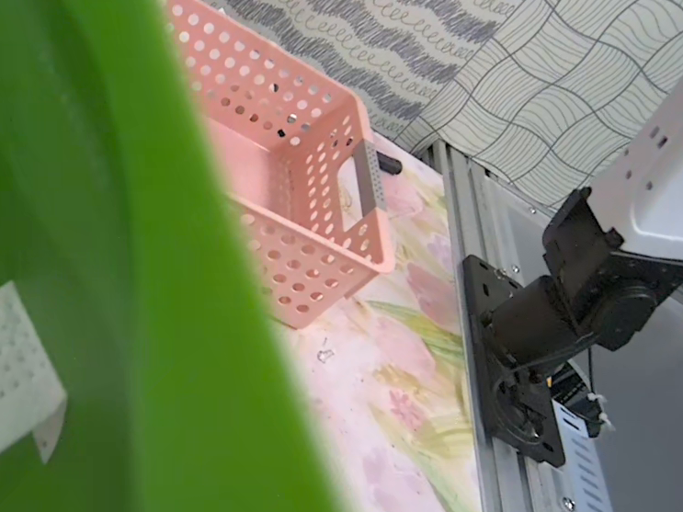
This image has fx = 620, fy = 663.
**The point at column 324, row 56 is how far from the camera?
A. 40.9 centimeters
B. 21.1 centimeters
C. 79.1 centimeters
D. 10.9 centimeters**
C

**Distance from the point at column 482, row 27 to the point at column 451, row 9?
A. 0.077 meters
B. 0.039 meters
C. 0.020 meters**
B

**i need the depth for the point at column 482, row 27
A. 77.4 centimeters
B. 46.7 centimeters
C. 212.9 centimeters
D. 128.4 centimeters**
A

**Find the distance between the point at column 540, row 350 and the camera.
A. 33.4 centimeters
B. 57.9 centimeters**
B

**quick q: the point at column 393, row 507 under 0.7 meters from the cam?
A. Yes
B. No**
A

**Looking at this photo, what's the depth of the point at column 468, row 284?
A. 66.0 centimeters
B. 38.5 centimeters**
A

